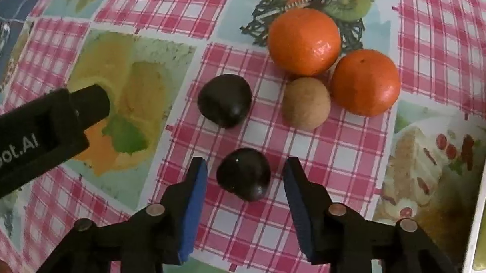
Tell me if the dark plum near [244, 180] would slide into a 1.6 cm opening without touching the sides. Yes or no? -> No.
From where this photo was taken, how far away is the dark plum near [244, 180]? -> Approx. 0.112 m.
